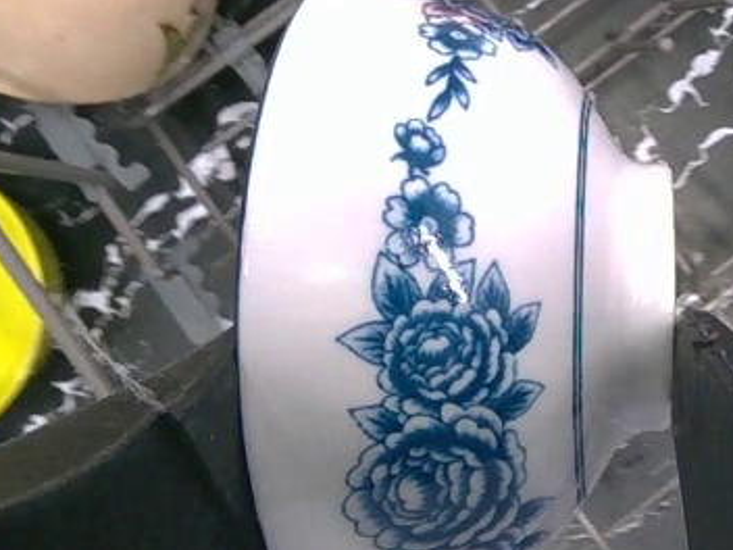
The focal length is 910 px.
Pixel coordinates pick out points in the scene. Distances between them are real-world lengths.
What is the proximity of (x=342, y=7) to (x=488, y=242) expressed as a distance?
42mm

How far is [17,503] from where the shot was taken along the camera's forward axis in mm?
76

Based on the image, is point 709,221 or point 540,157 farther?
point 709,221

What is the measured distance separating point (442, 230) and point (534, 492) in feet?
0.135

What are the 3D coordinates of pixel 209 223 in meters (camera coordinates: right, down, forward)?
(-0.065, -0.022, 0.400)

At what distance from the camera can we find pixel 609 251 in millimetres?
131

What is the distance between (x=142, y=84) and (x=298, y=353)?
0.212 metres

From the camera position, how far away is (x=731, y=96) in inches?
14.24

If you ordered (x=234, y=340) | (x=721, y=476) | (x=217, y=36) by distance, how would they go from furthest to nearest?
(x=217, y=36) > (x=234, y=340) > (x=721, y=476)

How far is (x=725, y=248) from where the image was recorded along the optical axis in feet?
1.197

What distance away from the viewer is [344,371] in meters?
0.119

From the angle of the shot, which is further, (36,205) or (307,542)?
(36,205)

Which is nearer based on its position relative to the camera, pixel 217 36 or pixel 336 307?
pixel 336 307

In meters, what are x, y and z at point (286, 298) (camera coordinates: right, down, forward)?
(-0.010, 0.003, 0.119)

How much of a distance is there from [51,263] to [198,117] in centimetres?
8.3

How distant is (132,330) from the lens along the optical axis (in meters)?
0.407

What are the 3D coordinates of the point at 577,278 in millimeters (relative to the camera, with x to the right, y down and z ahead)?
(30, 0, 125)

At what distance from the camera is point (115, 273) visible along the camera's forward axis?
1.336 feet

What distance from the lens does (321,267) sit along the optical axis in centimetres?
11.8

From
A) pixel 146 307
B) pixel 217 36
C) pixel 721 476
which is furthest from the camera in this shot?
pixel 146 307

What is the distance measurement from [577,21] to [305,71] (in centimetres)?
27.6

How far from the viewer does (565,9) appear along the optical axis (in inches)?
14.56
